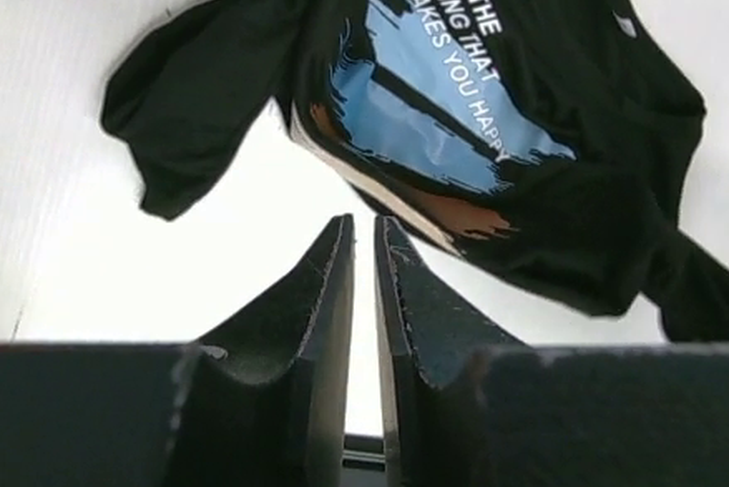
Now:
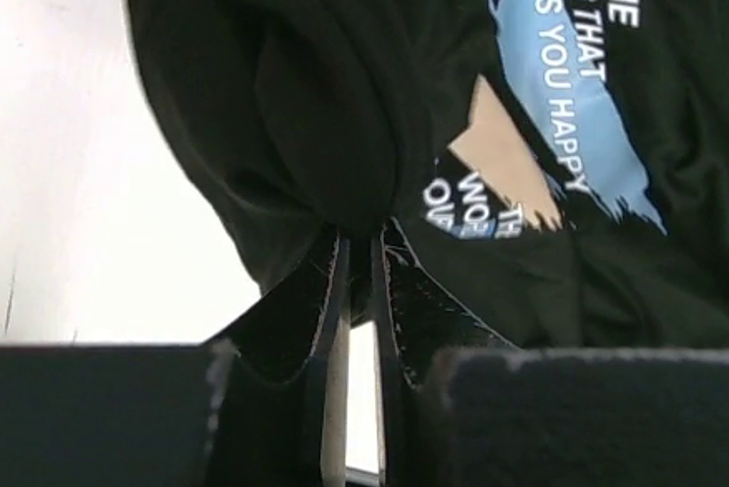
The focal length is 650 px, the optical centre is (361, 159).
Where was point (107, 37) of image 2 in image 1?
[59, 9]
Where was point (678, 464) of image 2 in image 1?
on the gripper
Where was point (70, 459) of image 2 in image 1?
on the gripper
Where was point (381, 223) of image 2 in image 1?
on the gripper
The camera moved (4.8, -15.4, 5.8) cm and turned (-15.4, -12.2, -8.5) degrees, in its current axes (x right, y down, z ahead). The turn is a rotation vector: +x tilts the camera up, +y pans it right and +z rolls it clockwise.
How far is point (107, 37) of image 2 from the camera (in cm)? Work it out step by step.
In image 1: (59, 9)
Lens distortion: small
With the camera's turn undone = (59, 9) rotated by (15.4, 12.2, 8.5) degrees = (230, -210)
Shift in y = -210 - 37 = -247 px
Pixels from centre = -210 - 159 = -369 px
Depth = (focal length · move down - pixels from centre · move ahead) / shift = (650 · (-15.4) - (-369) · 5.8) / (-247) = (-10010 - (-2140.2)) / (-247) = -7869.8 / (-247) = 31.9 cm
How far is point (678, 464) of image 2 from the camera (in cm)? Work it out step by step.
In image 1: it moves with the camera, so can't triangulate
Depth ≈ 2.8 cm
